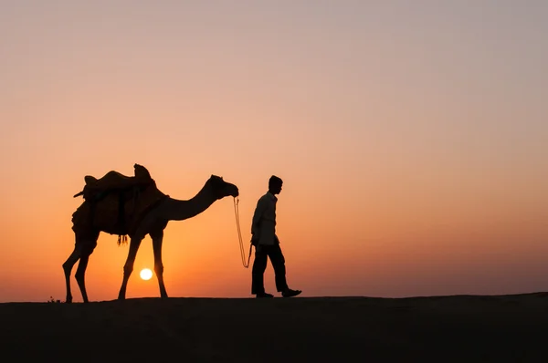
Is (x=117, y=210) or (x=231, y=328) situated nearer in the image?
(x=231, y=328)

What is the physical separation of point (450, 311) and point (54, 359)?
5.88 m

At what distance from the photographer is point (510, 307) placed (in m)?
13.4

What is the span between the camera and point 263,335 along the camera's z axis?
467 inches

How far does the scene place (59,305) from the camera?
13570 millimetres

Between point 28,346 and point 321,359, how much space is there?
12.9ft

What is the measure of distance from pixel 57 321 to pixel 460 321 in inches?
230

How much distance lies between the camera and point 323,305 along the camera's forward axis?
44.3 feet

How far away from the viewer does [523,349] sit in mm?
11367

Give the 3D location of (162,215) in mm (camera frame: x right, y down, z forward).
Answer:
(-2230, 683, 17281)

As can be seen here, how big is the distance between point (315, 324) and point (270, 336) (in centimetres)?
82

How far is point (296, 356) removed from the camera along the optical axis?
11.1 metres

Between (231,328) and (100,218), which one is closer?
(231,328)

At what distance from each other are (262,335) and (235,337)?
38cm

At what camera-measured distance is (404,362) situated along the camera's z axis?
1098cm

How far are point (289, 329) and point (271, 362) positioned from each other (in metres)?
1.20

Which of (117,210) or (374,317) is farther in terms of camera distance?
(117,210)

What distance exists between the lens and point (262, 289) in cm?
1574

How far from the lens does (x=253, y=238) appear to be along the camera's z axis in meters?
16.1

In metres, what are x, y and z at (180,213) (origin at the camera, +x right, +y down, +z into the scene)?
(-1.89, 0.65, 17.47)

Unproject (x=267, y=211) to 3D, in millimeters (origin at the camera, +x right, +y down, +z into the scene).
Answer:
(-127, 549, 16031)
